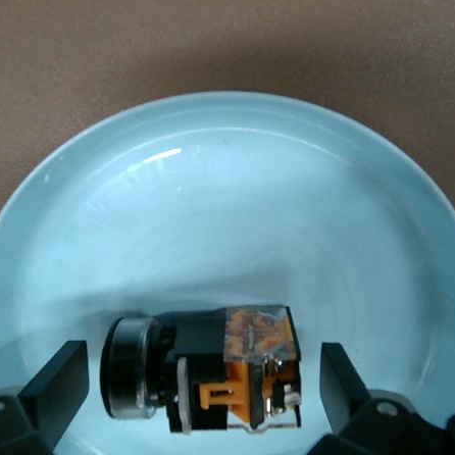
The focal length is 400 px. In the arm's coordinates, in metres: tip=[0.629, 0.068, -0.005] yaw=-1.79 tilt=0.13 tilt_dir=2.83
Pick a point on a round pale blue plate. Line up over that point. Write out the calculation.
Round pale blue plate: pixel (205, 169)
Going straight down, the gripper lands at: (203, 364)
Offset right in the picture: about 0.004 m
Offset up in the picture: about 0.082 m
Picture right, in the arm's axes = (cos(yaw), sin(yaw)) = (cos(-1.79), sin(-1.79)) = (-0.217, -0.976)
Picture up, in the arm's axes = (-sin(yaw), cos(yaw)) = (0.976, -0.217)
Move = offset right * picture right + offset up * picture up = 0.004 * (-0.217, -0.976) + 0.082 * (0.976, -0.217) = (0.079, -0.022) m
Goal = tip + move = (0.629, 0.068) + (0.079, -0.022) = (0.708, 0.046) m
Distance to move = sqrt(0.079^2 + (-0.022)^2) = 0.082 m
Lined up before the move (within 0.02 m)? 0.082 >= 0.02, so no
